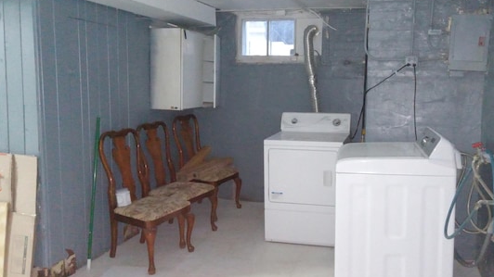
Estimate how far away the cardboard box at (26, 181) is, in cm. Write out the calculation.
Opposite edges: (25, 154), (25, 214)
Real span ≈ 37.6 cm
Apparent span = 214 - 154 = 60 px
Focal length ≈ 420 px
Distance from the camera = focal length · real span / apparent span = 420 · 37.6 / 60 = 263.2 cm
